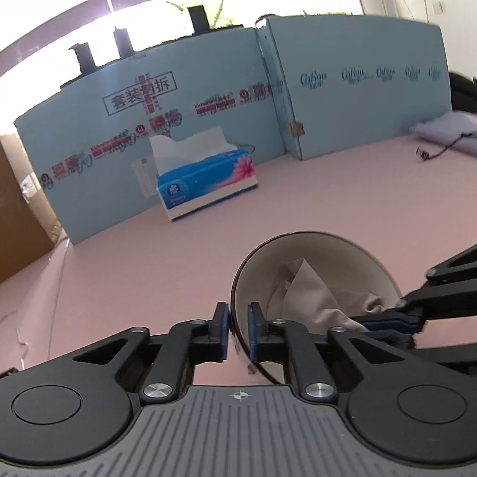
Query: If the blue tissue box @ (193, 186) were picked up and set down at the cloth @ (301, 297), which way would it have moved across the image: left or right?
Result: Right
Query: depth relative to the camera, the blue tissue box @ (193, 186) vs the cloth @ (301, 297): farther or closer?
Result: Farther
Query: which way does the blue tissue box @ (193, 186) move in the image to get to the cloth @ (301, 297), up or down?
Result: Down
